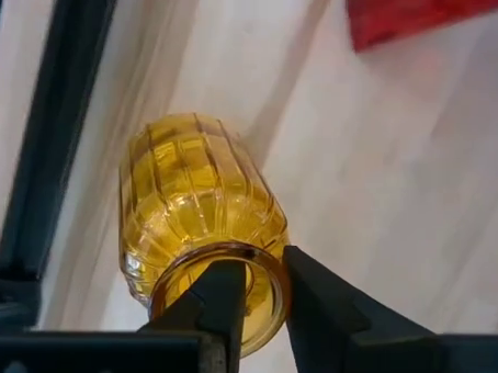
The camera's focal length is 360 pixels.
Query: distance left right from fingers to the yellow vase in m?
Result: Left 0.021 meters
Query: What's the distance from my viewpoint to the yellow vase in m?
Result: 0.098 meters
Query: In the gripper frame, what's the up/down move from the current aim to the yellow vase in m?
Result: Up 0.016 meters
